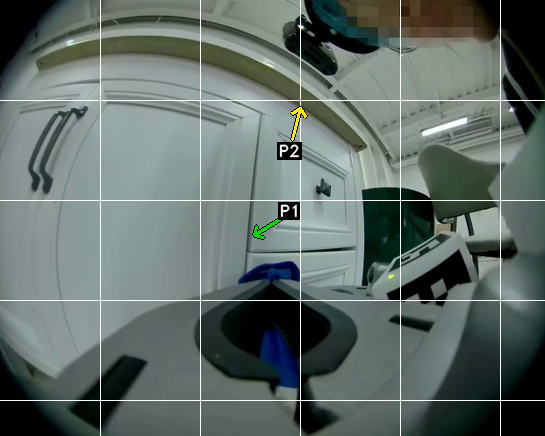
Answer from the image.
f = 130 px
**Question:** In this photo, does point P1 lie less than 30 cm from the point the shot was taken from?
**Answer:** yes

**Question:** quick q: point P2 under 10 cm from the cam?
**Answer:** no

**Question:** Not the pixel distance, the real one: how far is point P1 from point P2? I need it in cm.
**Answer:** ~30 cm

